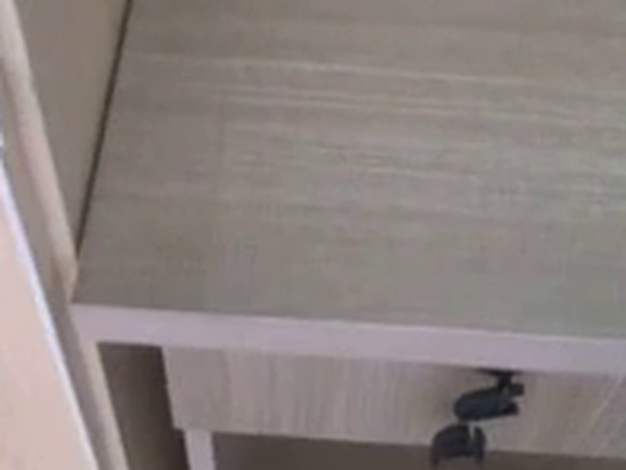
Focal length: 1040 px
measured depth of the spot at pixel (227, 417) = 494 millimetres
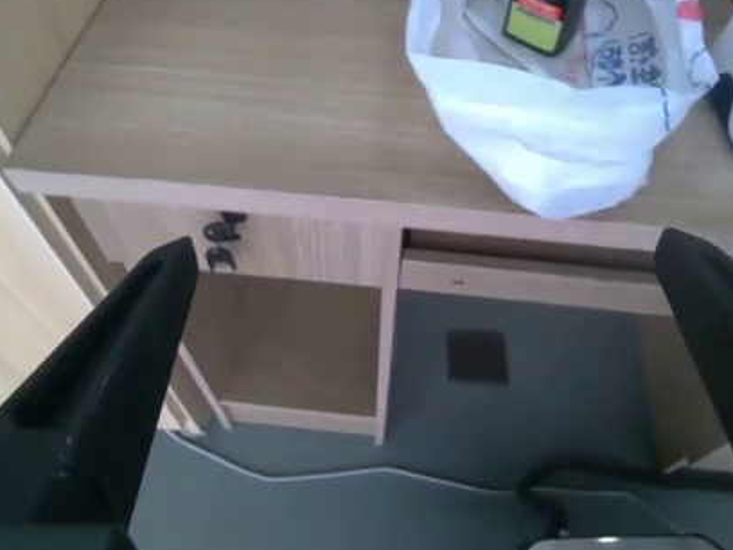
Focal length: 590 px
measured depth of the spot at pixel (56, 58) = 514 millimetres
